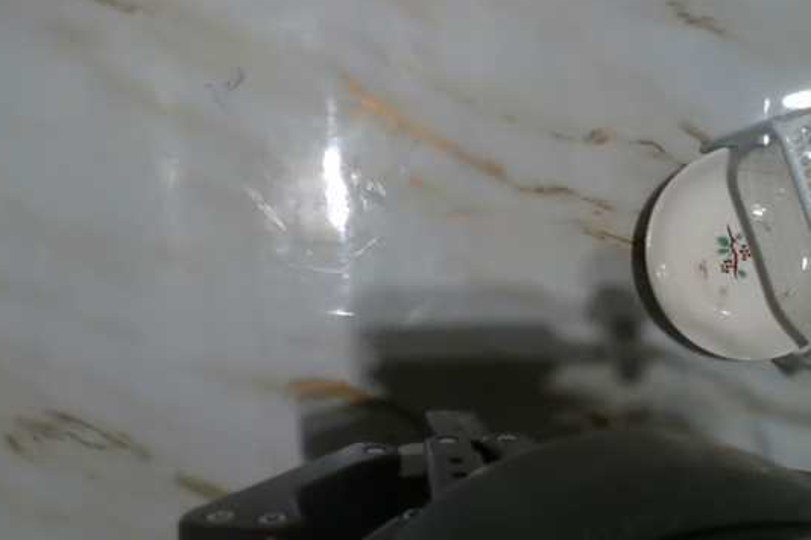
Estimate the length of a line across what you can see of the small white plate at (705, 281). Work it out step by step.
True size ≈ 9.3 cm
Edge pixels: (674, 176), (739, 358)
Size in the image = sqrt((739 - 674)^2 + (358 - 176)^2) = 193 px
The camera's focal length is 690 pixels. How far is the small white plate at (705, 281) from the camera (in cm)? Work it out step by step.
Distance = focal length * true size / size in the image = 690 * 9.3 / 193 = 33.2 cm
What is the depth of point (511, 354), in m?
0.347
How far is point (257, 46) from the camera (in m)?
0.346
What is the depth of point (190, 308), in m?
0.349
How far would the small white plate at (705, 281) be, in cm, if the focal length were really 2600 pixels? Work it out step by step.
Distance = focal length * true size / size in the image = 2600 * 9.3 / 193 = 125.3 cm
